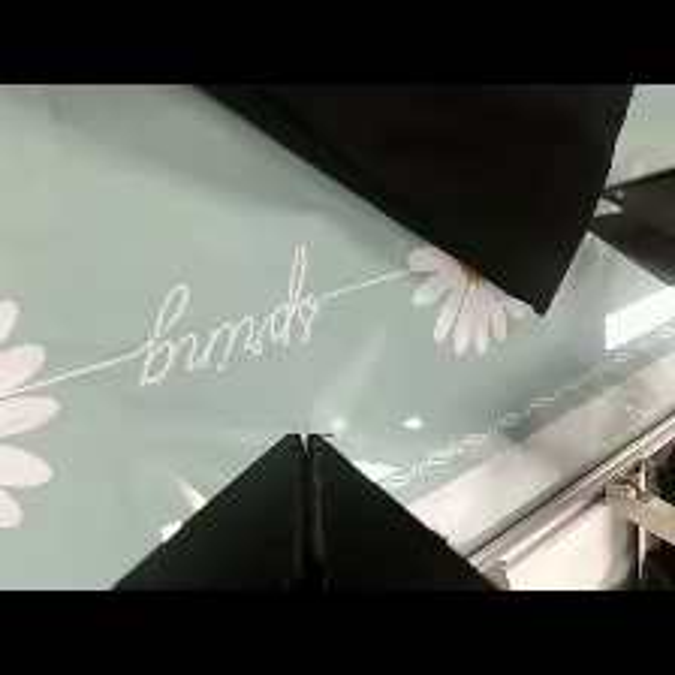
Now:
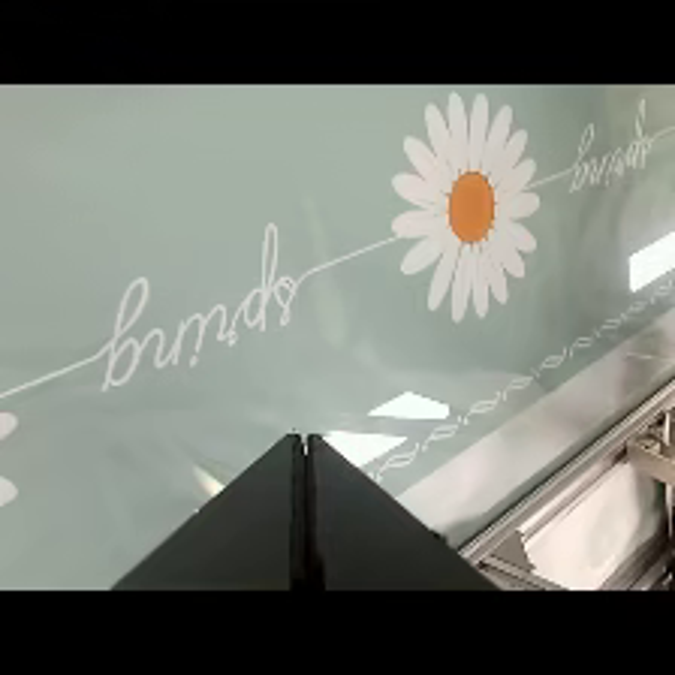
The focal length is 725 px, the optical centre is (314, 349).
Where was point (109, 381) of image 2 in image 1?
[145, 378]
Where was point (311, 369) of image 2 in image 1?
[325, 385]
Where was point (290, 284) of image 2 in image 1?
[313, 304]
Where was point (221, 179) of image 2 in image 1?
[261, 201]
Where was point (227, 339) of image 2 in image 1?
[253, 349]
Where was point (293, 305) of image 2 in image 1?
[314, 324]
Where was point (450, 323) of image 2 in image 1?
[452, 356]
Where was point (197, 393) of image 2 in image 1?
[221, 397]
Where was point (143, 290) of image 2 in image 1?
[182, 296]
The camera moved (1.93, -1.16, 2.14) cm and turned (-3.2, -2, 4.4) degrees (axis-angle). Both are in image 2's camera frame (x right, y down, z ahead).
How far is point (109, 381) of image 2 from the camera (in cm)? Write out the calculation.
Match in image 1: (145, 378)
Lens distortion: small
With the camera's turn undone = (145, 378) rotated by (3.2, 2, -4.4) degrees = (173, 349)
Shift in x = 173 - 109 = 64 px
Pixels from centre = 173 - 314 = -141 px
Depth = (focal length * move right - pixels from centre * move ahead) / shift = (725 * 1.93 - (-141) * 2.14) / 64 = (1399.25 - (-301.74)) / 64 = 1700.99 / 64 = 26.6 cm
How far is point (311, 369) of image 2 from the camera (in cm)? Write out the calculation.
Match in image 1: (325, 385)
Lens distortion: small
With the camera's turn undone = (325, 385) rotated by (3.2, 2, -4.4) degrees = (351, 343)
Shift in x = 351 - 311 = 40 px
Pixels from centre = 351 - 314 = 37 px
Depth = (focal length * move right - pixels from centre * move ahead) / shift = (725 * 1.93 - 37 * 2.14) / 40 = (1399.25 - 79.18) / 40 = 1320.07 / 40 = 33.0 cm
